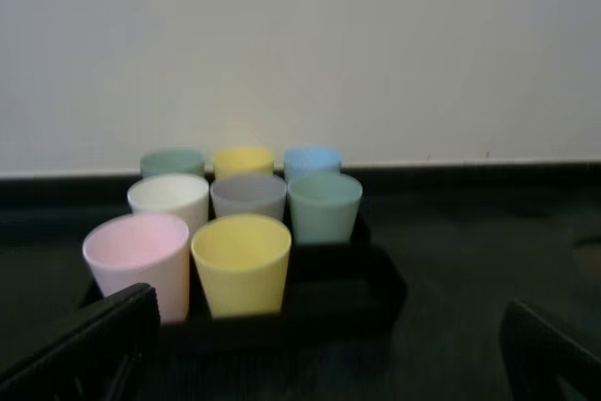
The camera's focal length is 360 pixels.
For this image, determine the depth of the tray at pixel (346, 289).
35.7 cm.
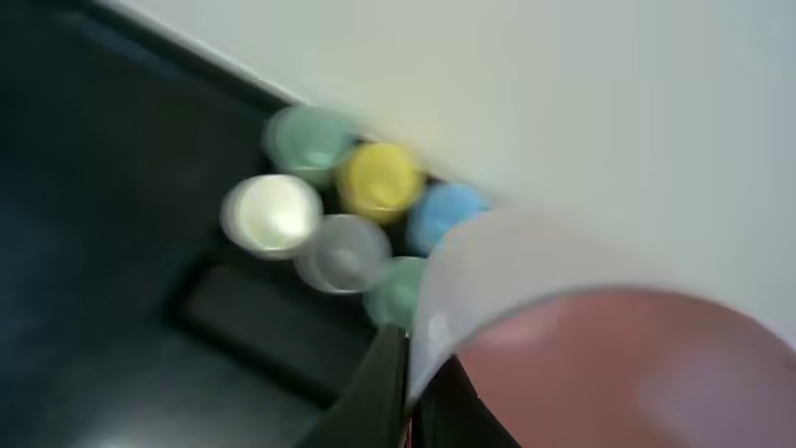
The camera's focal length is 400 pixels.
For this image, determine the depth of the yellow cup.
41.1 cm.
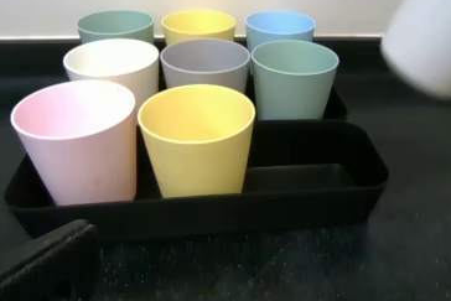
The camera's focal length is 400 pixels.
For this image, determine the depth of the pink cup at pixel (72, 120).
28.3 cm.
